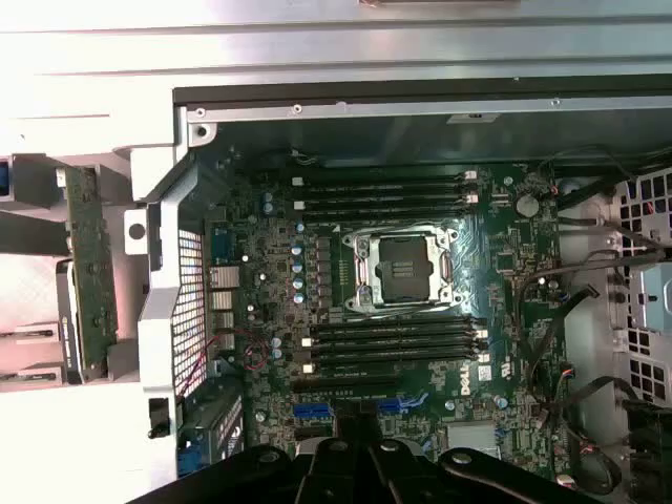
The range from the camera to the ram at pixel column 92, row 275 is 31.6 centimeters.
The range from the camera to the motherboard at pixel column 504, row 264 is 36.4 centimeters.
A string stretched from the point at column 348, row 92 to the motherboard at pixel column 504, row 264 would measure 22.7 centimeters.
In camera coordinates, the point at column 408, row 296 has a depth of 35.9 centimeters.
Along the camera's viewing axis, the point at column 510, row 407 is 36.1 centimeters out.
